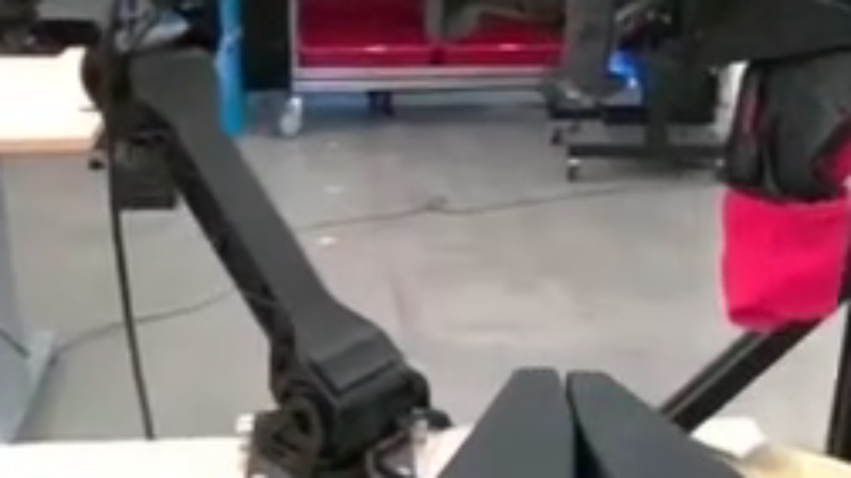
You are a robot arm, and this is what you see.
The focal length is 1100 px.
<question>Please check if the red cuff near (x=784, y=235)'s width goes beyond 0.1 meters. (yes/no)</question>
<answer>No</answer>
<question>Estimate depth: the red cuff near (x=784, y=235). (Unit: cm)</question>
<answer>47 centimeters</answer>
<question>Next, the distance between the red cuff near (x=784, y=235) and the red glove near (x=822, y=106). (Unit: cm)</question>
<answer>6 centimeters</answer>
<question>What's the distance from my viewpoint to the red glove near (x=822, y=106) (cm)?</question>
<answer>45 centimeters</answer>
